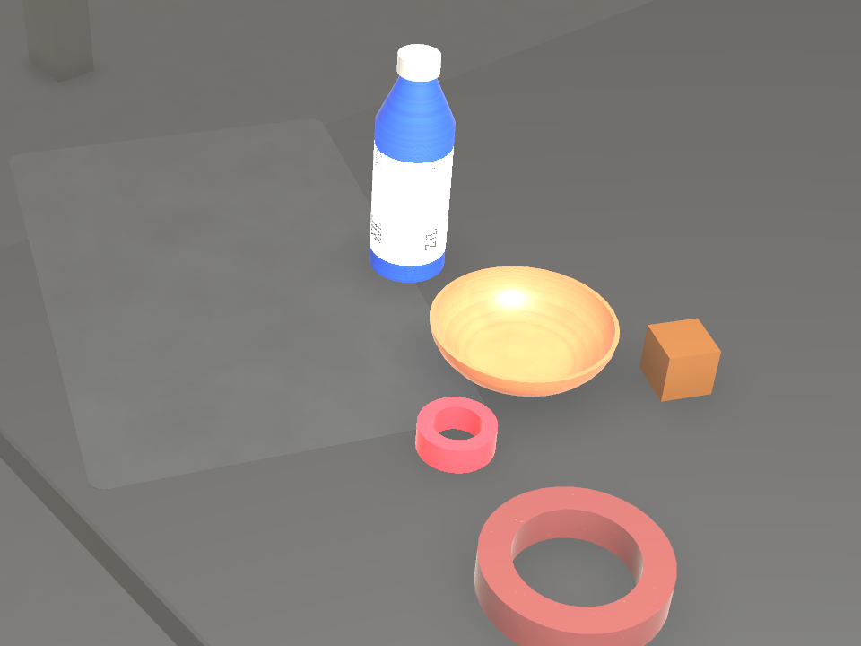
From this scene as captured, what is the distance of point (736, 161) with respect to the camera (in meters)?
1.25

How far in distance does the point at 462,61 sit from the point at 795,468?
2062 mm

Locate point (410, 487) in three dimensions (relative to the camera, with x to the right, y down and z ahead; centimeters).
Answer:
(-1.3, 10.2, 91.0)

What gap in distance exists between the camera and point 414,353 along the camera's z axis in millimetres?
1015

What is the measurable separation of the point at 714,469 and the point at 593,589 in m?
0.14

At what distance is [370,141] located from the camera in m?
1.24

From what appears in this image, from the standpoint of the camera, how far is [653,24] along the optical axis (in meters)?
1.45

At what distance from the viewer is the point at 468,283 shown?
103.4 cm

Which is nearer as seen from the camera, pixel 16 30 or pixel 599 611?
pixel 599 611

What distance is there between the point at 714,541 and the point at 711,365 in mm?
141

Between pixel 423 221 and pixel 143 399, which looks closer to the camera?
pixel 143 399

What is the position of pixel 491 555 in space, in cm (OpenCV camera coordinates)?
(3.5, 13.3, 83.5)

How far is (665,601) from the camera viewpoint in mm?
816

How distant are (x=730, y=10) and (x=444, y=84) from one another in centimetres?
35.0

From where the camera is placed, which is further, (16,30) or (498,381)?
(16,30)

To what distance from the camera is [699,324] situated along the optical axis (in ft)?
3.28

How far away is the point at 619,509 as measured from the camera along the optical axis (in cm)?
87.1
